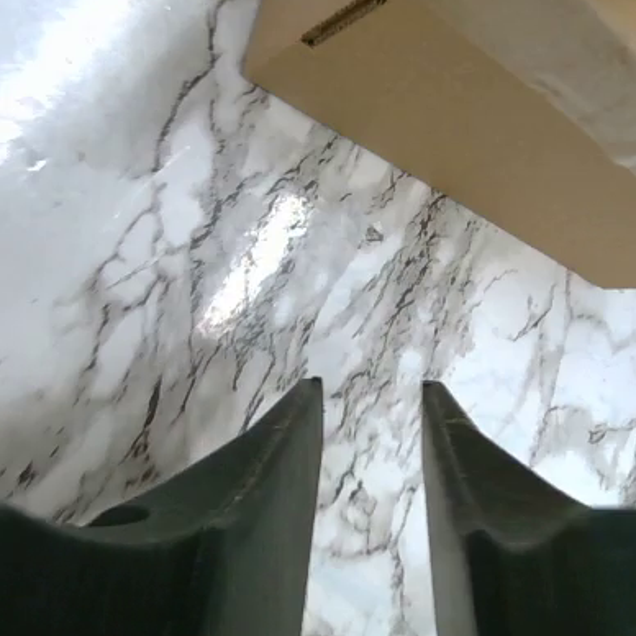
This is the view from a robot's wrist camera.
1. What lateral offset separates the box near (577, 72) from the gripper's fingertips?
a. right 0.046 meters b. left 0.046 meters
a. right 0.046 meters
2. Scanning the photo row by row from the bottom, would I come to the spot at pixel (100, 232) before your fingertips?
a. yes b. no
b. no
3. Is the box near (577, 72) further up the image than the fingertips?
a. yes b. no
a. yes
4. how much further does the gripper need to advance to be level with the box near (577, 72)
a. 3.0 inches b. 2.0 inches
b. 2.0 inches
